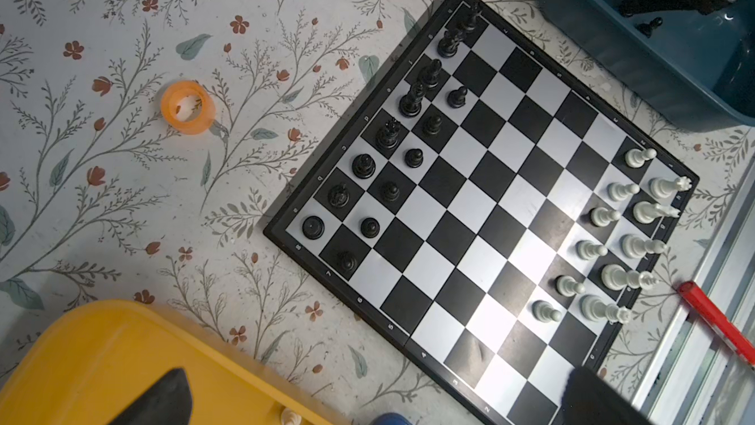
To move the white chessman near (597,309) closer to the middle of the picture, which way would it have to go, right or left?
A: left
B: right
A
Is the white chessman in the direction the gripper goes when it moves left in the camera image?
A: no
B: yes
A
